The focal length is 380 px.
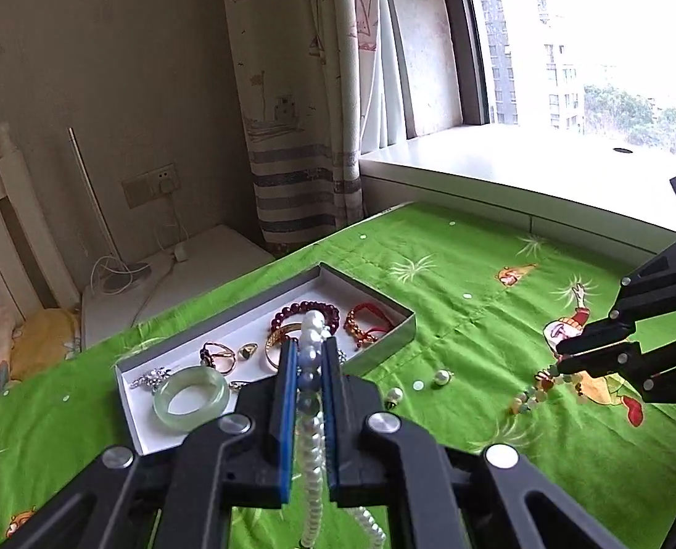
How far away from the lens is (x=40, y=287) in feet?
2.860

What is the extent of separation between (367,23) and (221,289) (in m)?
0.577

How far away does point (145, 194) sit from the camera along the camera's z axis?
3.343 feet

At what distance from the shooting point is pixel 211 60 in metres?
0.986

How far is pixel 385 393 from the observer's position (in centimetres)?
32.8

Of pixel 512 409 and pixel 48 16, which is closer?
pixel 512 409

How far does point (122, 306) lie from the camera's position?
2.722 ft

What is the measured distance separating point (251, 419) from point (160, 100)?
113.6 centimetres

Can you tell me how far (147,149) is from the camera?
3.207 feet

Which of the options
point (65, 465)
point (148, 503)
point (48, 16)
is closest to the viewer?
point (148, 503)

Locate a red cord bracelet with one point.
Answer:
(367, 324)

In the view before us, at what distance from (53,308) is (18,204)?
1.043 ft

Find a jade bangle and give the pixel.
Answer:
[191, 398]

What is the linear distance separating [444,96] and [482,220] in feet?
1.657

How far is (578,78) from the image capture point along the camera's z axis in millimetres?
687

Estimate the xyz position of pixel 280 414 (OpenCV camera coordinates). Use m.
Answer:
(-0.014, 0.035, 0.088)

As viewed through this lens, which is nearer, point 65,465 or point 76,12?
point 65,465

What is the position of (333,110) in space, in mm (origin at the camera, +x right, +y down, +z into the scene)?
(-6, -321, 695)

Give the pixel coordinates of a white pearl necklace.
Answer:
(314,444)

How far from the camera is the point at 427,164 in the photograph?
0.676 metres

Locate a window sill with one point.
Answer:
(527, 160)
